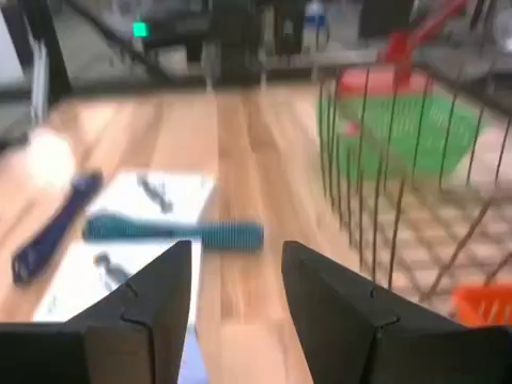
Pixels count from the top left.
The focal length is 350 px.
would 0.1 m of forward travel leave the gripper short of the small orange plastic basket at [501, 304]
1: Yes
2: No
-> 2
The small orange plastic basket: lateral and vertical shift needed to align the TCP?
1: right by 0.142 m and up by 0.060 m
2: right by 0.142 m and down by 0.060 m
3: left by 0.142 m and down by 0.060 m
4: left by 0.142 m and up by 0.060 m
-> 2
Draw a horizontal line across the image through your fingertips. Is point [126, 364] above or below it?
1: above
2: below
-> 2
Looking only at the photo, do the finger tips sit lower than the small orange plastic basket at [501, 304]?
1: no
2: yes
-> 1
